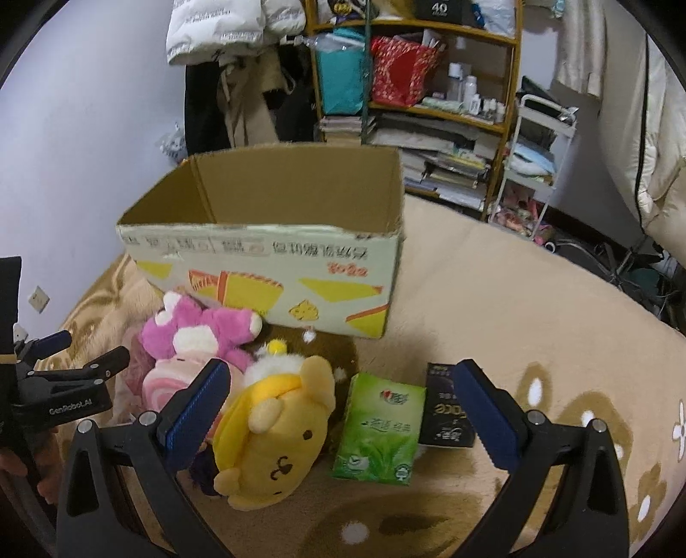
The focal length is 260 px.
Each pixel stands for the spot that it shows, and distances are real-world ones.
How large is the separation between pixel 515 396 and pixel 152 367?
33.5 centimetres

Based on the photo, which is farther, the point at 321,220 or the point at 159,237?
the point at 321,220

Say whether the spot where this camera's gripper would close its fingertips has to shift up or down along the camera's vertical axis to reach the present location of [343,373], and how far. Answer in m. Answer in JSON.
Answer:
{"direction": "down", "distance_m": 0.037}

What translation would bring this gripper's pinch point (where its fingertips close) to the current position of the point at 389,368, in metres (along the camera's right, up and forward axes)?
(0.038, -0.033, 0.080)

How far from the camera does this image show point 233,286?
200 millimetres

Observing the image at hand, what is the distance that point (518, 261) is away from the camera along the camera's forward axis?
0.28 m

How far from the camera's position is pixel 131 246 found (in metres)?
0.18

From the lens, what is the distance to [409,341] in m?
0.22

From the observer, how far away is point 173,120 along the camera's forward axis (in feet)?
2.67

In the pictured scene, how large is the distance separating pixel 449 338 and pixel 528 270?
0.16 m

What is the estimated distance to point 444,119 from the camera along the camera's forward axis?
2.426ft

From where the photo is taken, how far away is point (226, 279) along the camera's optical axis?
193 millimetres

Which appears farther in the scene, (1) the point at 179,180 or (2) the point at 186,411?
(1) the point at 179,180

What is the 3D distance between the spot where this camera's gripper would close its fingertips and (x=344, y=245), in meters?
0.06

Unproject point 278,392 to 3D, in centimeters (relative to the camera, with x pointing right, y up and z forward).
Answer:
(-3.3, -5.7, 12.9)

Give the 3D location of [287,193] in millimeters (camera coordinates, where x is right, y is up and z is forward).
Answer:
(-63, 105, 287)

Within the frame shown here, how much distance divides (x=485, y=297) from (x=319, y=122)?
907 millimetres

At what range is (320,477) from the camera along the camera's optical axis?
15.8cm

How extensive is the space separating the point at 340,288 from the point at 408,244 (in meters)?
0.15

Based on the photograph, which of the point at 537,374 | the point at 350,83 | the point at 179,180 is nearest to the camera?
the point at 537,374

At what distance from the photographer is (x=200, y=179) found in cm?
28.1

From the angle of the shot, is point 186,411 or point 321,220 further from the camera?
point 321,220

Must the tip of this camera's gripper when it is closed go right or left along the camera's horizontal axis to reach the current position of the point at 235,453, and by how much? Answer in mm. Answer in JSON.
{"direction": "left", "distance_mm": 57}

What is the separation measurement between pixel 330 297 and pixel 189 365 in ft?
0.38

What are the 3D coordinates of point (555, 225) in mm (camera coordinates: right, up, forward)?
(1023, 281, 941)

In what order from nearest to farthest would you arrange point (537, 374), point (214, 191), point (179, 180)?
point (537, 374)
point (179, 180)
point (214, 191)

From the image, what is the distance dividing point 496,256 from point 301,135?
100.0cm
